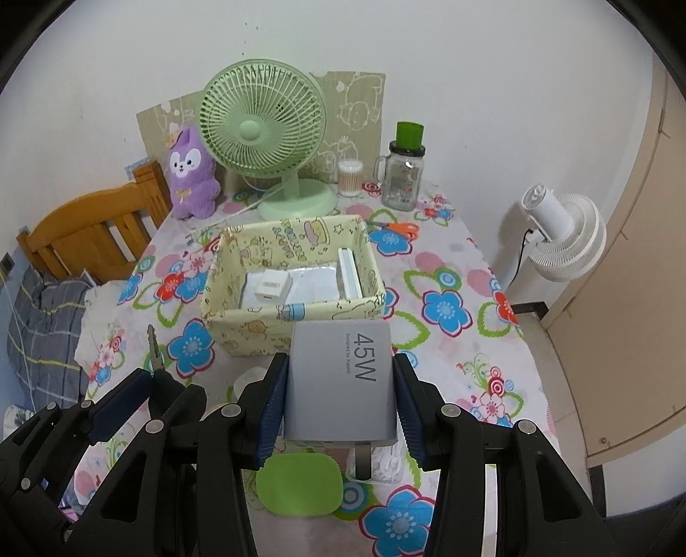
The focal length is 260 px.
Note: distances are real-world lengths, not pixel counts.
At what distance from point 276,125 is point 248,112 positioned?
47 millimetres

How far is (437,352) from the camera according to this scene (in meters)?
0.324

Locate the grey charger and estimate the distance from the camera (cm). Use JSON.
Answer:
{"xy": [339, 386], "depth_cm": 10.1}

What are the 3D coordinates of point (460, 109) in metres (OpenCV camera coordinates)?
(0.283, -0.439, 0.467)

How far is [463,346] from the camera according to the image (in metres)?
0.329

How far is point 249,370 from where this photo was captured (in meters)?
0.293

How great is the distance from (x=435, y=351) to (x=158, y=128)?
2.440 feet

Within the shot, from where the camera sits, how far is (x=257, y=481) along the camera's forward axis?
0.712ft

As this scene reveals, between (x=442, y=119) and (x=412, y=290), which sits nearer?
(x=412, y=290)

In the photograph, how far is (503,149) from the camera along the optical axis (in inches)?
21.25

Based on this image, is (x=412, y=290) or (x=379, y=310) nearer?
(x=379, y=310)

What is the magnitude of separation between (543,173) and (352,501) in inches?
36.70

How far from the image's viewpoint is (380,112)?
0.486 metres

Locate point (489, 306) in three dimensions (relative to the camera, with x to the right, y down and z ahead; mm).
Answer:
(234, 21, 370)

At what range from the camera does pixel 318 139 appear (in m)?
0.354

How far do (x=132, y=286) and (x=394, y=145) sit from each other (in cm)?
58.0

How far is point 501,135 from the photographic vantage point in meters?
0.507

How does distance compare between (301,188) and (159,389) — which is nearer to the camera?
(159,389)
